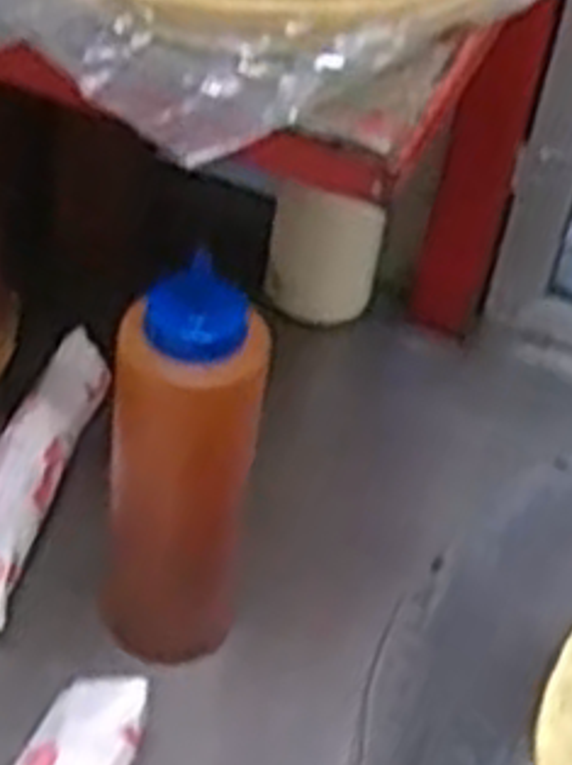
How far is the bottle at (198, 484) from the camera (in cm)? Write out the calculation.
Opposite edges: (206, 250), (150, 661)
Physical size ~ 17.3 cm
Size in pixels = sqrt((206 - 150)**2 + (661 - 250)**2) = 415 px
Focal length ~ 1520 px
Distance = focal length * physical size / size in pixels = 1520 * 17.3 / 415 = 63.4 cm
